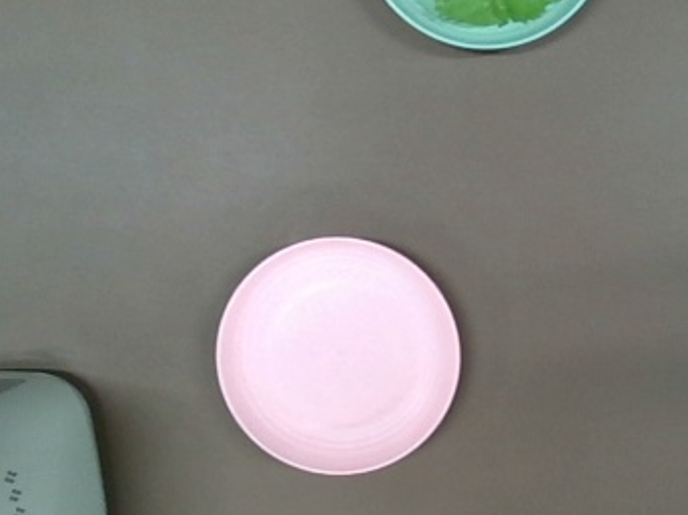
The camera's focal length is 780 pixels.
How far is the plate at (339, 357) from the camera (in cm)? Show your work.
True span ≈ 19.8 cm
Edges: (217, 355), (458, 355)
Span in pixels = 458 - 217 = 241 px
Distance = focal length · true span / span in pixels = 780 · 19.8 / 241 = 64.1 cm
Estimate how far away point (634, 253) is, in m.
0.654
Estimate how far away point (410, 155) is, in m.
0.639
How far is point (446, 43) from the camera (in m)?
0.611
